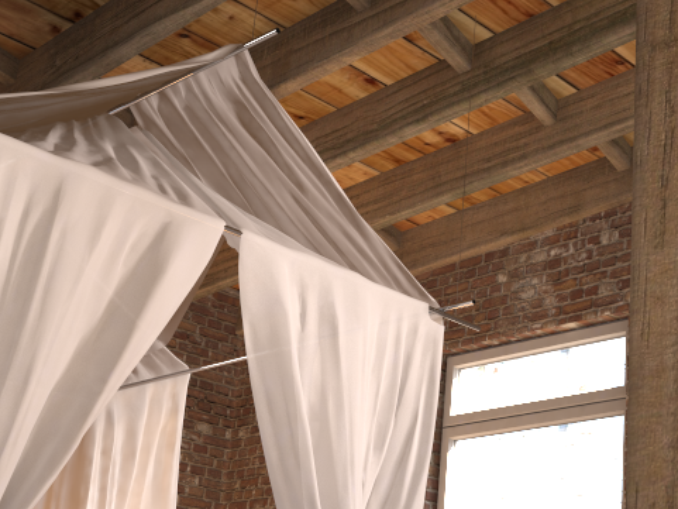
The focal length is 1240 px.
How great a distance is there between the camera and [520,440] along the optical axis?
20.4 feet

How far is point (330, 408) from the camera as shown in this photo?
382cm

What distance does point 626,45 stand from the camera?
5287 mm

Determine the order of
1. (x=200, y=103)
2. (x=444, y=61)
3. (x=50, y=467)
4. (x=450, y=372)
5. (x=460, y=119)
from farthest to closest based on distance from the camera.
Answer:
(x=450, y=372) > (x=460, y=119) > (x=444, y=61) > (x=200, y=103) > (x=50, y=467)

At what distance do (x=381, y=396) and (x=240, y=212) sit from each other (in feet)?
2.46

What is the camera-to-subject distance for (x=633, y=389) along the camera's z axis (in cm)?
245

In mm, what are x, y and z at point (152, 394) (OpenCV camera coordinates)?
(-780, 600, 5459)

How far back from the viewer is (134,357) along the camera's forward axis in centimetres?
343

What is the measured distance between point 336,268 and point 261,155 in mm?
501

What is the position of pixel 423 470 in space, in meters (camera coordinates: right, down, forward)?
(0.27, 0.69, 3.95)

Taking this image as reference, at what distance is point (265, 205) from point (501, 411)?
2.53 metres

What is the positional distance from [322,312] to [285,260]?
0.20 meters

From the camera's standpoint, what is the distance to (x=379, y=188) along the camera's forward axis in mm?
6519

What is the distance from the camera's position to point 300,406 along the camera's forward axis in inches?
145

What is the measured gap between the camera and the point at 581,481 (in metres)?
5.86

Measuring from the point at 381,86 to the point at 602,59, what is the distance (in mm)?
1018

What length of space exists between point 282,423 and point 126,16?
2.15 meters

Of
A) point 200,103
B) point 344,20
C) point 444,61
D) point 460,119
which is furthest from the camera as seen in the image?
point 460,119

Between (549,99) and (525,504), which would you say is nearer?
(549,99)

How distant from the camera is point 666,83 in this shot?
264 cm

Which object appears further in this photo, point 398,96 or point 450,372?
point 450,372

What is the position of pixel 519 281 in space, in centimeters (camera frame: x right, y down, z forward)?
(94, 14, 645)

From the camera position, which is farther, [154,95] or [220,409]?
[220,409]
